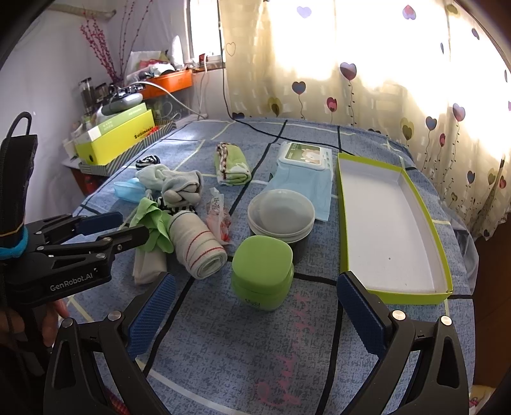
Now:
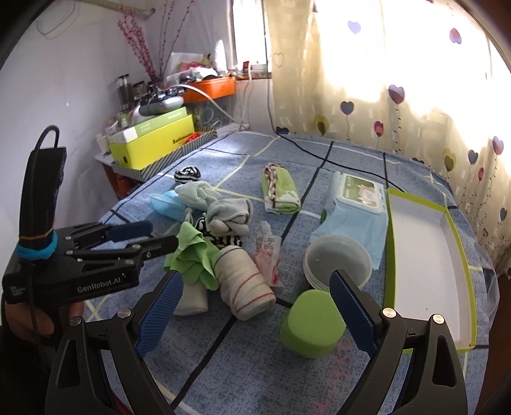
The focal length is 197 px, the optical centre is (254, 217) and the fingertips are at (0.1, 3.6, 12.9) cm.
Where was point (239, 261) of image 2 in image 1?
[189, 222]
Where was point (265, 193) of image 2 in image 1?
[217, 168]
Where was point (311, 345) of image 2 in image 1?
[260, 288]
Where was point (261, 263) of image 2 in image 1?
[211, 223]
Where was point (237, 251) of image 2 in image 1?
[187, 214]
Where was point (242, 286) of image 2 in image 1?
[192, 242]
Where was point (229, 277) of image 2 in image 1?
[181, 236]
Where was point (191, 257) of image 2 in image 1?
[149, 225]
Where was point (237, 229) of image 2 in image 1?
[189, 198]
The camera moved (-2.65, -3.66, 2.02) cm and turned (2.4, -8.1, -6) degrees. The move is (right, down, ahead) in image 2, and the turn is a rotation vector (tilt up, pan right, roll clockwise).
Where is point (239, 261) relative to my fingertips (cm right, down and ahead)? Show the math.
Same point in image 1: (189, 222)
Lens distortion: small
With the camera's turn undone = (189, 222) rotated by (-2.4, 8.1, 6) degrees = (218, 225)
Shift in y = 225 - 261 = -36 px
Pixels from centre = 225 - 217 = 8 px
Depth = (focal length * move down - pixels from centre * move ahead) / shift = (197 * (-3.66) - 8 * 2.02) / (-36) = (-721.02 - 16.16) / (-36) = -737.18 / (-36) = 20.5 cm
Right of the camera ≈ -1.7 cm
Down from the camera ≈ 4.7 cm
Offset = (right, down, depth) - fingertips = (-1.7, 4.7, 20.5) - (0.1, 3.6, 12.9) = (-1.8, 1.1, 7.6) cm
Would the fingertips close on that exact spot? no
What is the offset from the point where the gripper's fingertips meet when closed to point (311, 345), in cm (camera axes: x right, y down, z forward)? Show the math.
Same point in image 1: (260, 288)
Lens distortion: too large to triangulate
Depth ≈ 12.2 cm
Right of the camera ≈ 4.3 cm
Down from the camera ≈ 9.8 cm
Offset = (right, down, depth) - fingertips = (4.3, 9.8, 12.2) - (0.1, 3.6, 12.9) = (4.2, 6.2, -0.7) cm
Would the fingertips close on that exact spot? no
